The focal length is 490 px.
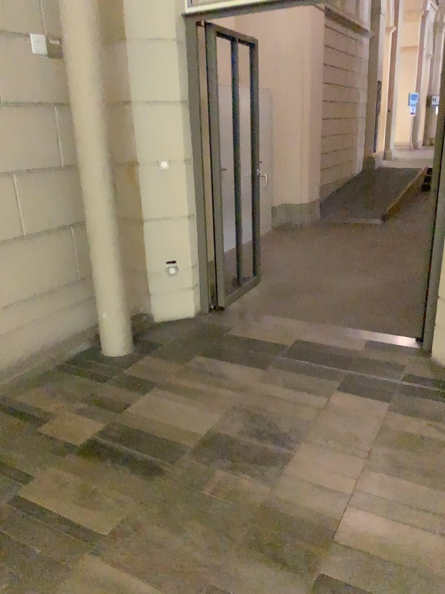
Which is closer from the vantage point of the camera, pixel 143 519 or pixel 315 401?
pixel 143 519

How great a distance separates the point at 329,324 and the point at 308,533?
204 centimetres

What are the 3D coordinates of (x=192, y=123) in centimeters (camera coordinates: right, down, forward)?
(-23, -125, 359)

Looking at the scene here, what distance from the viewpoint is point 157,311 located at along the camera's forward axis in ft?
12.7

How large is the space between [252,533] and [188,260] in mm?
2388

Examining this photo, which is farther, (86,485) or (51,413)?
(51,413)

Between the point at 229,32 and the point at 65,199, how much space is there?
180cm

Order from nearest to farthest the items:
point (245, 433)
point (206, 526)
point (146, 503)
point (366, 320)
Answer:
point (206, 526), point (146, 503), point (245, 433), point (366, 320)

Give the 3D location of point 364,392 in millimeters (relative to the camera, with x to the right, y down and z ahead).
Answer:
(790, 545, 2779)

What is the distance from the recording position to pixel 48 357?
335 centimetres

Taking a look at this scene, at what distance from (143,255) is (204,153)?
35.4 inches

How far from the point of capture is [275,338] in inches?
139

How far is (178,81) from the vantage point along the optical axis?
11.2 ft

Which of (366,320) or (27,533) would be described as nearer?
(27,533)

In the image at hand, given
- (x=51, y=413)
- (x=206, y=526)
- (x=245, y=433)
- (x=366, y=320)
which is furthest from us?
(x=366, y=320)

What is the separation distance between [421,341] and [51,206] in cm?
265

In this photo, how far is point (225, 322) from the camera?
3875 mm

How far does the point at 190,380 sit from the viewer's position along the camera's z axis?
3.00 m

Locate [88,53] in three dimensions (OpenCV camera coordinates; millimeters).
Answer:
(-770, -1375, 2811)

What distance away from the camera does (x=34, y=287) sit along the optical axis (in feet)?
10.8

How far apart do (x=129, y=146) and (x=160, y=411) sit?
190cm

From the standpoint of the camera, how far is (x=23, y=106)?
3016mm

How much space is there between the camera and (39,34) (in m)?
3.04
